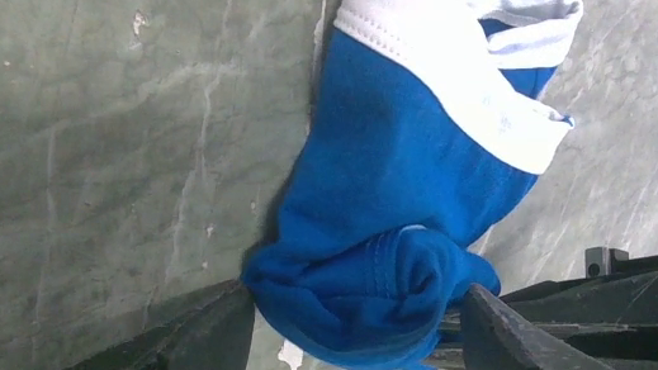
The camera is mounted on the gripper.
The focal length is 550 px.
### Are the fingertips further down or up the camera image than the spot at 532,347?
up

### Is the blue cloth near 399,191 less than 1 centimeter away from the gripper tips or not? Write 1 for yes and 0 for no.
0

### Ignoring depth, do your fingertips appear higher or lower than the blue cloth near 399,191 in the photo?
lower

